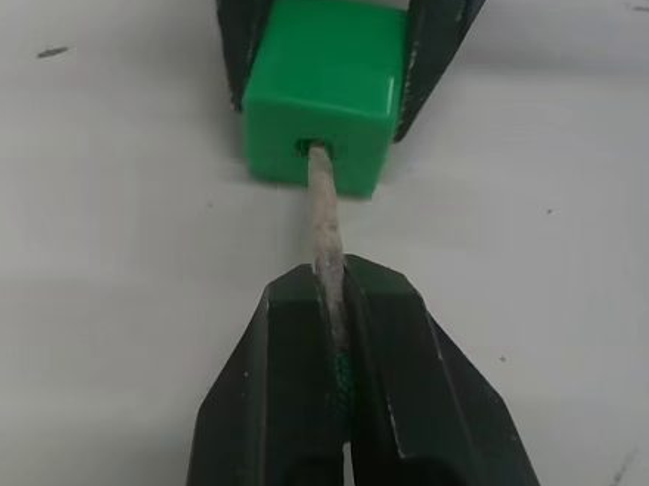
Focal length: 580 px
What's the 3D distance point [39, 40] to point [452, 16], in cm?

10.6 cm

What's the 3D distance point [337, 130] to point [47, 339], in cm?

6.9 cm

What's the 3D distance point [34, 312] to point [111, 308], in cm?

1.5 cm

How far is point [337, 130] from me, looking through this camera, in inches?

4.4 in

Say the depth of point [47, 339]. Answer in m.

0.109 m

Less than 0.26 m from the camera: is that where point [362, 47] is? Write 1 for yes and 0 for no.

1

